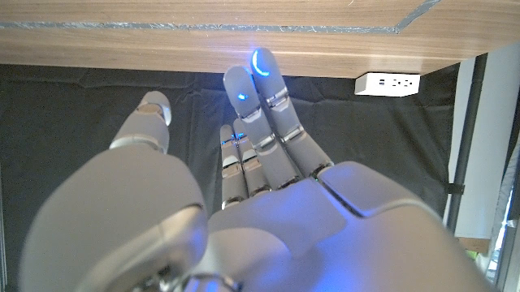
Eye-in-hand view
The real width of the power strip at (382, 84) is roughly 0.064 m.
